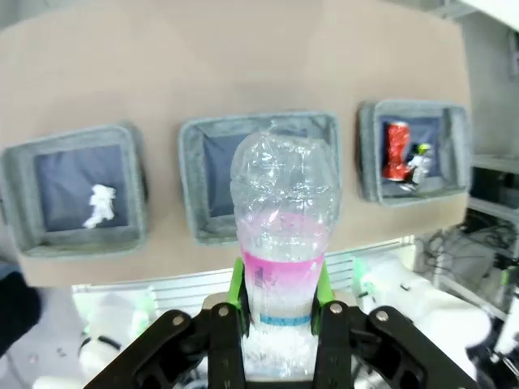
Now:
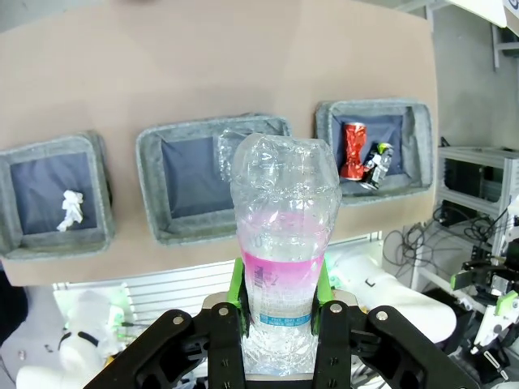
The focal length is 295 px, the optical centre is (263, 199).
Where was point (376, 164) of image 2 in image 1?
[416, 166]
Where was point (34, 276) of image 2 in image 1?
[54, 276]
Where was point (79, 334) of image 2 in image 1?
[100, 338]
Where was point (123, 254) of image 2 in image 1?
[156, 255]
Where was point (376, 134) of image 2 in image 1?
[415, 136]
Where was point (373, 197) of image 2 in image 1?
[413, 198]
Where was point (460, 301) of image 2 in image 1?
[482, 308]
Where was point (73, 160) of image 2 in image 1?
[104, 153]
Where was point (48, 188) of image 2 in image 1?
[75, 182]
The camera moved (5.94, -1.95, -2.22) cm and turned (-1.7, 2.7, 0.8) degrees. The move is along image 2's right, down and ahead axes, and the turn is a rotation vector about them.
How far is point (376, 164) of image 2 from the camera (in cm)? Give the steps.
In image 1: (416, 166)
Lens distortion: too large to triangulate
Estimated depth ≈ 65.2 cm
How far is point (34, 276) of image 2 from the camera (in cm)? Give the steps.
In image 1: (54, 276)
Lens distortion: too large to triangulate
Estimated depth ≈ 53.5 cm
